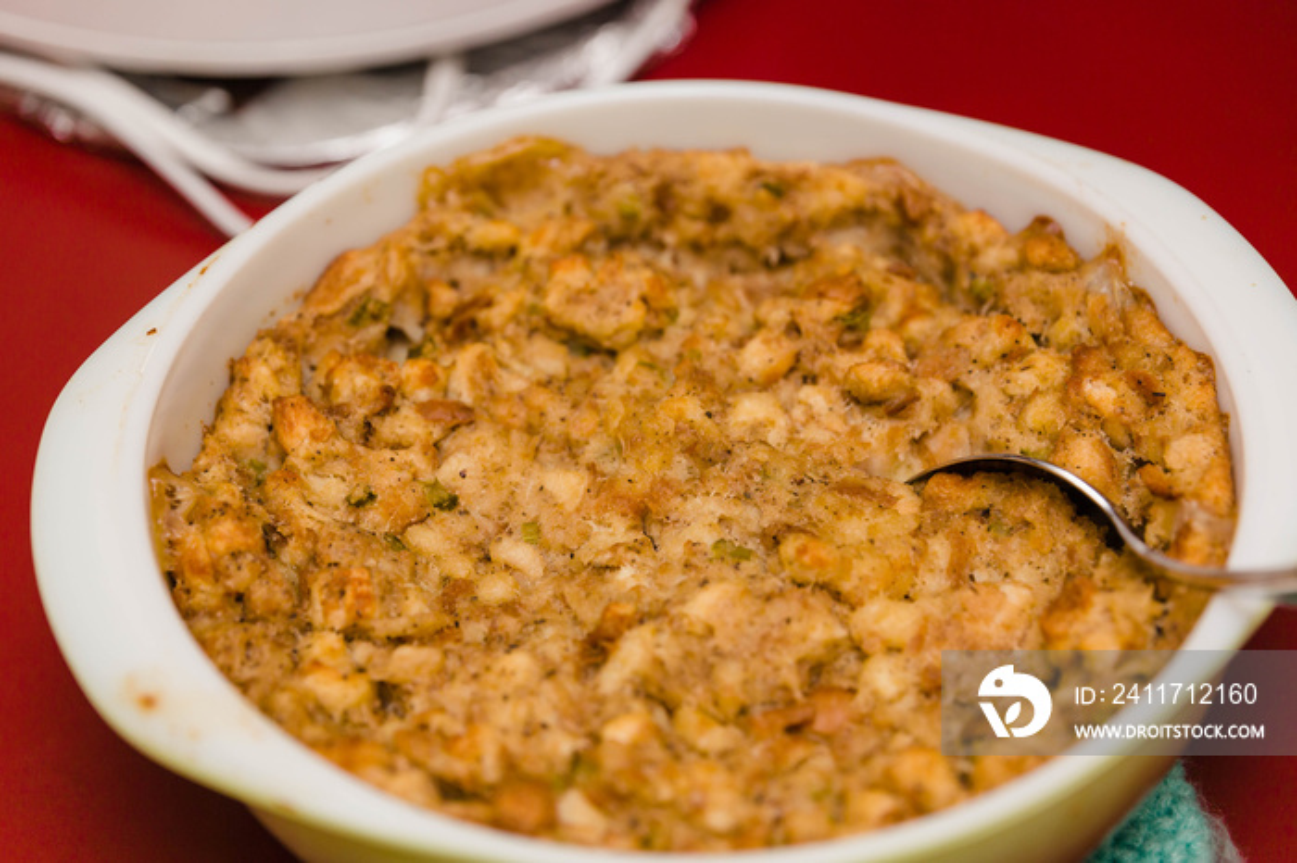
Depth reading at the browned stuffing crust (cm)?

35.0cm

what depth is point (881, 350) at
I need it in cm.

37.3cm

Depth of point (560, 413) from the viewer (cm)?

37.1cm

Estimate depth: point (286, 226). I need it in cm.

37.6cm

what is distance of point (710, 499) to the camera
I need it in cm.

34.8cm

The browned stuffing crust at pixel (679, 495) to point (710, 499), how far (cm)?

0.6cm

